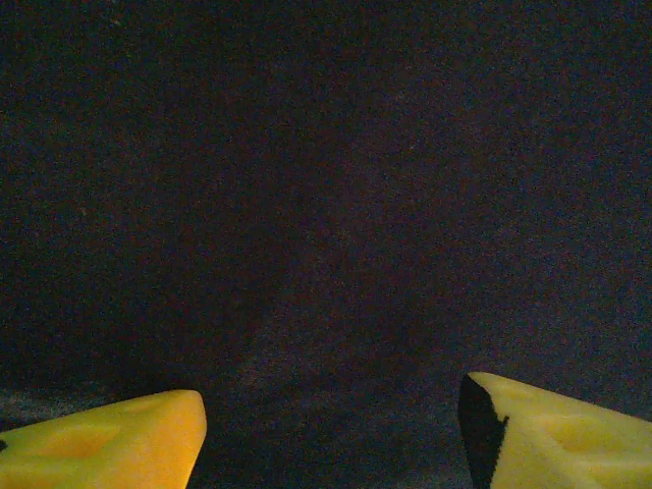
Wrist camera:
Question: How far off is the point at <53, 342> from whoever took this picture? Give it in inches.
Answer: roughly 3.1 in

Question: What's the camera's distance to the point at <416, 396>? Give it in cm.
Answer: roughly 10.7 cm

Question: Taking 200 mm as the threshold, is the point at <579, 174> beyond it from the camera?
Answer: no

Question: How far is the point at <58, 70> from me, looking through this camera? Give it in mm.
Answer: roughly 63 mm

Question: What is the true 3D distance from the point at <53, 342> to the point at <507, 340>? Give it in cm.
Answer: roughly 10.8 cm

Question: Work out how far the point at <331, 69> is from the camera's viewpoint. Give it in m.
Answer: roughly 0.074 m

